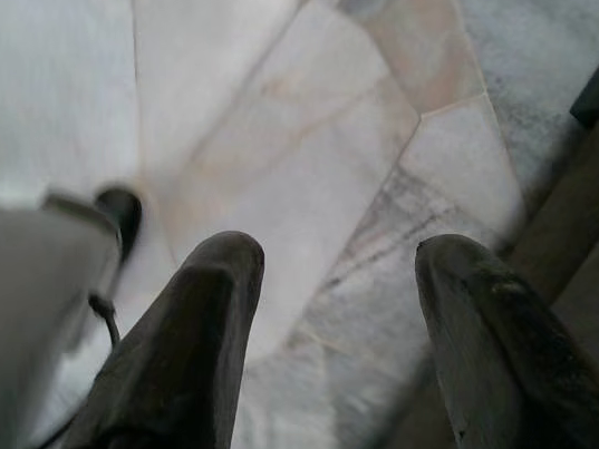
(1) Can you tell me whether point (x=204, y=208) or point (x=552, y=117) is closer to the camera?
(A) point (x=552, y=117)
(B) point (x=204, y=208)
Solution: B
(2) Is the separation between point (x=123, y=182) and the camera under 300 mm?
(A) Yes
(B) No
Solution: B
(3) How far is point (x=319, y=133) from me, looking through this camera?
(A) 621 mm
(B) 1003 mm
(C) 1621 mm
(D) 384 mm
Solution: A
